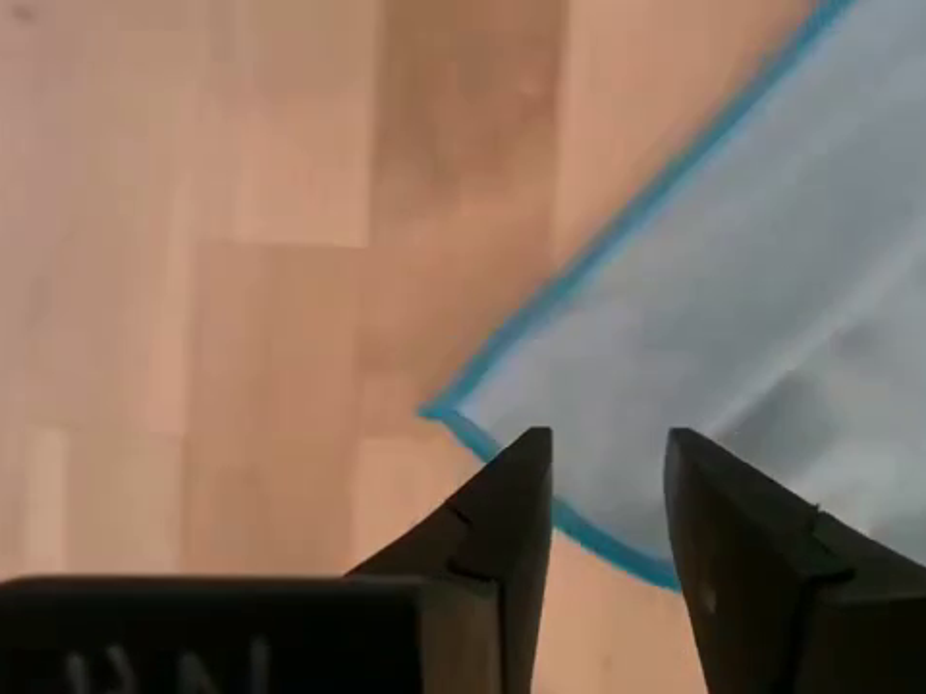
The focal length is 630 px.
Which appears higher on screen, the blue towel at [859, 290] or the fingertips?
The blue towel at [859, 290]

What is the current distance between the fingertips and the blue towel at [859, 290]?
Approximately 7.6 cm

